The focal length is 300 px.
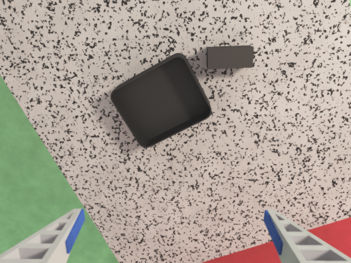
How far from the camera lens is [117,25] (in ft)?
1.43

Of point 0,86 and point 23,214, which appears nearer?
point 0,86

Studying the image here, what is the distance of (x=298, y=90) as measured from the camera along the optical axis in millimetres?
462

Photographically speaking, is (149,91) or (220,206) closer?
(149,91)

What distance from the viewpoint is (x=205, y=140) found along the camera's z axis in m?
0.50

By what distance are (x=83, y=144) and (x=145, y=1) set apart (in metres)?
0.25

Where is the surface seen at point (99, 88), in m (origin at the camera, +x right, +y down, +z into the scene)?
(-0.119, -0.068, 0.471)

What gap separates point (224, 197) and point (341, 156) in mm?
208

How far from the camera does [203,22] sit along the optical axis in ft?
1.42

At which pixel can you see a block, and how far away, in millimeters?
(229, 57), 419 millimeters

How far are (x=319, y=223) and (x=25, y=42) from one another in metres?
0.59

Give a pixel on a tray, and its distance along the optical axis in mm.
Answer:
(162, 101), 472 mm

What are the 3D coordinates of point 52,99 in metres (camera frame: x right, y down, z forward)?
(-0.199, -0.051, 0.480)

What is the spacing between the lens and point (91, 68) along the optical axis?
1.508ft

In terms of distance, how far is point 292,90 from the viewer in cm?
46.3

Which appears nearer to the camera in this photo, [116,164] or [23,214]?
[116,164]

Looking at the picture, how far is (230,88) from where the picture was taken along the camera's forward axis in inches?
18.29

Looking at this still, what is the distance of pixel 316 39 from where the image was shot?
1.428 ft

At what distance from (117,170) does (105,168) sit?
20 millimetres
